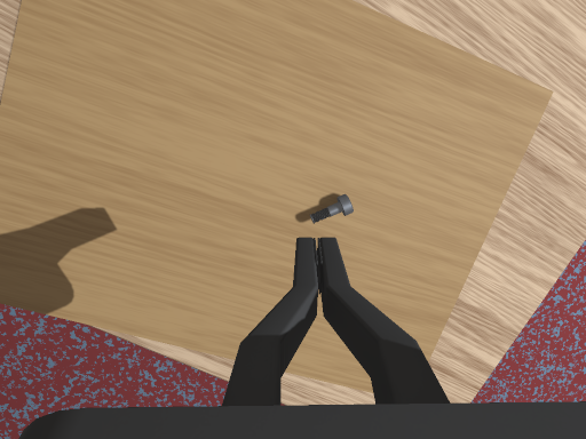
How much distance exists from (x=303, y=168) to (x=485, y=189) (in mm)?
146

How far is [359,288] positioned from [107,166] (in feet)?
0.686

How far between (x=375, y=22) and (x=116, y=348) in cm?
95.0

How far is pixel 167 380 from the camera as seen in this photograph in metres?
0.975

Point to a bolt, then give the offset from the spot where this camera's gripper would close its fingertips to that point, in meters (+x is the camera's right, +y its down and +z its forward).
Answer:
(334, 209), offset (0.021, -0.022, 0.115)

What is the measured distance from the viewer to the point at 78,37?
0.797 feet

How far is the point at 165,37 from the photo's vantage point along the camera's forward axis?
0.249 metres

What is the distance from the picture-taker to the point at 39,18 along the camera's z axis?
0.238 meters

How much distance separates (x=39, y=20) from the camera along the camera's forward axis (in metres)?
0.238

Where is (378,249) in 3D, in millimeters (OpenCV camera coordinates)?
(67, 24, 302)

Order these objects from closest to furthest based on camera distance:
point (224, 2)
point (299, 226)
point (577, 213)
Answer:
point (224, 2) → point (299, 226) → point (577, 213)

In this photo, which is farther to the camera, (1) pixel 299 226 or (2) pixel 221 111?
(1) pixel 299 226

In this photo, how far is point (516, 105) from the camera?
0.289 m

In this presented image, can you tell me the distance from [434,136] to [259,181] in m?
0.135

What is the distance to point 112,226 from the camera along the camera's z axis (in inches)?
10.73

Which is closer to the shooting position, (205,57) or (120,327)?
(205,57)

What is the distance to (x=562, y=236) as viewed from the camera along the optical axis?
321mm

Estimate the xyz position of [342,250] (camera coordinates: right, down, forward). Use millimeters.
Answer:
(39, 25, 299)
